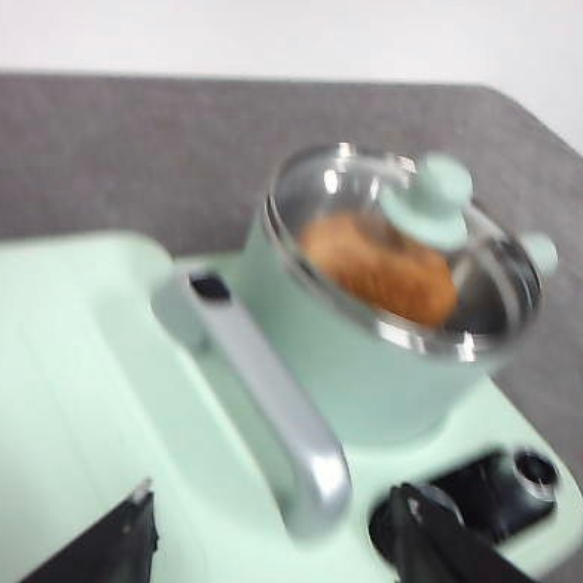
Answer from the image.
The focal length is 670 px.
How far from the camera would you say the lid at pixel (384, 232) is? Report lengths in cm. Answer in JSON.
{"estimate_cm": 35.5}
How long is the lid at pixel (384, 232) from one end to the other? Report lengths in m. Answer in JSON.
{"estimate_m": 0.151}
